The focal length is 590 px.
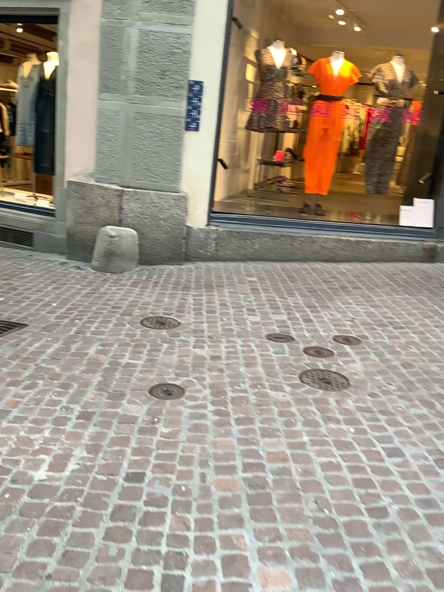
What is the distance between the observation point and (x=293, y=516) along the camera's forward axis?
2192 mm

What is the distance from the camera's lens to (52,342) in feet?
12.6

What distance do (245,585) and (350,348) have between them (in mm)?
2319

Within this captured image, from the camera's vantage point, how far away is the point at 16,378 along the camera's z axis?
328 cm

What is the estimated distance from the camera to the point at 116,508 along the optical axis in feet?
7.15

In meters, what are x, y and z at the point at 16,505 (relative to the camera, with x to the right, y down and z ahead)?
(-0.76, 0.77, 2.15)

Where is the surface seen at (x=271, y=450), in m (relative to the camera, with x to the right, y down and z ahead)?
(0.22, 0.70, 2.65)

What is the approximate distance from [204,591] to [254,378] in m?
1.70

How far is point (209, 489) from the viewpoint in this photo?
233 cm

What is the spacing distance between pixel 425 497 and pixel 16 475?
1638 millimetres

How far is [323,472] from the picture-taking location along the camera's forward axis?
2490mm

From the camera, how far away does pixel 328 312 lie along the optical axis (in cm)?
465

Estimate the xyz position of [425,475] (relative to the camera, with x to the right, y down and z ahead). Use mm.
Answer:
(864, 763, 2508)

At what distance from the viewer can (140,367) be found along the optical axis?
11.5 feet

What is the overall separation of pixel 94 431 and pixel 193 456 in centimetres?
51

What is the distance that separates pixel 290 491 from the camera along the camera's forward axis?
2343mm
